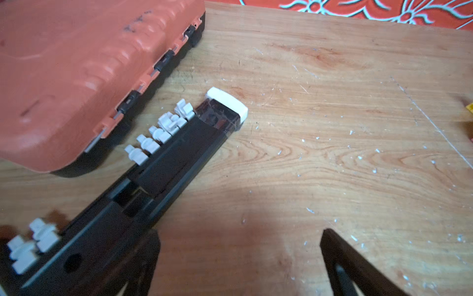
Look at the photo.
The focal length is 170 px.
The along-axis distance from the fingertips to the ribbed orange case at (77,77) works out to sixty-six millimetres.
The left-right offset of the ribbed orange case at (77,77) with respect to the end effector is one hundred eighteen millimetres left.
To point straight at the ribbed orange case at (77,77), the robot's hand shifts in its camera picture up.
